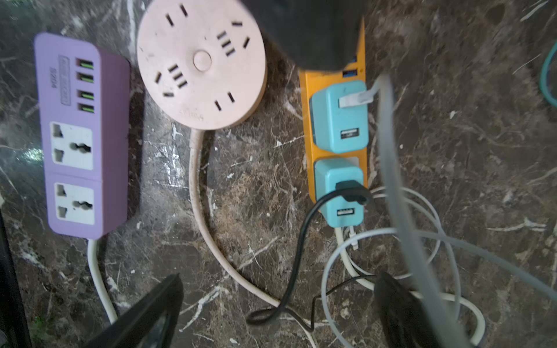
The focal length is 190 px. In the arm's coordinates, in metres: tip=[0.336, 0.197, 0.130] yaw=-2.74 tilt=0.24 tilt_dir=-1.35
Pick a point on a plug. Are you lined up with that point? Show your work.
Plug: pixel (82, 74)
Spot straight below the gripper: (271, 194)
Offset right in the picture ~ -0.150 m
Offset up in the picture ~ 0.106 m
Picture right, in the arm's axes = (cos(yaw), sin(yaw)) = (cos(-2.74), sin(-2.74)) = (-0.920, -0.391)
Picture up, in the arm's axes = (-sin(yaw), cos(yaw)) = (0.391, -0.920)
Move = offset right * picture right + offset up * picture up = -0.150 * (-0.920, -0.391) + 0.106 * (0.391, -0.920) = (0.179, -0.039) m
New position = tip + move = (0.336, 0.197) + (0.179, -0.039) = (0.515, 0.158) m
Length of the move = sqrt(0.179**2 + (-0.039)**2) = 0.183 m
Lined up (within 0.02 m)? 0.183 >= 0.02, so no
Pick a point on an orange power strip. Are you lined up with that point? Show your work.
Orange power strip: pixel (314, 80)
Spot straight below the gripper: (271, 194)
Offset right in the picture ~ 0.034 m
Offset up in the picture ~ 0.102 m
Picture right, in the arm's axes = (cos(yaw), sin(yaw)) = (cos(-2.74), sin(-2.74)) = (-0.920, -0.391)
Picture up, in the arm's axes = (-sin(yaw), cos(yaw)) = (0.391, -0.920)
Move = offset right * picture right + offset up * picture up = 0.034 * (-0.920, -0.391) + 0.102 * (0.391, -0.920) = (0.009, -0.107) m
New position = tip + move = (0.336, 0.197) + (0.009, -0.107) = (0.345, 0.090) m
Length of the move = sqrt(0.009**2 + (-0.107)**2) = 0.107 m
Lined up (within 0.02 m)? 0.107 >= 0.02, so no
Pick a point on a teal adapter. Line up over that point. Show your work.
Teal adapter: pixel (339, 126)
Spot straight below the gripper: (271, 194)
Offset right in the picture ~ 0.041 m
Offset up in the picture ~ 0.069 m
Picture right, in the arm's axes = (cos(yaw), sin(yaw)) = (cos(-2.74), sin(-2.74)) = (-0.920, -0.391)
Picture up, in the arm's axes = (-sin(yaw), cos(yaw)) = (0.391, -0.920)
Move = offset right * picture right + offset up * picture up = 0.041 * (-0.920, -0.391) + 0.069 * (0.391, -0.920) = (-0.011, -0.080) m
New position = tip + move = (0.336, 0.197) + (-0.011, -0.080) = (0.325, 0.117) m
Length of the move = sqrt((-0.011)**2 + (-0.080)**2) = 0.081 m
Lined up before moving (within 0.02 m)? 0.081 >= 0.02, so no
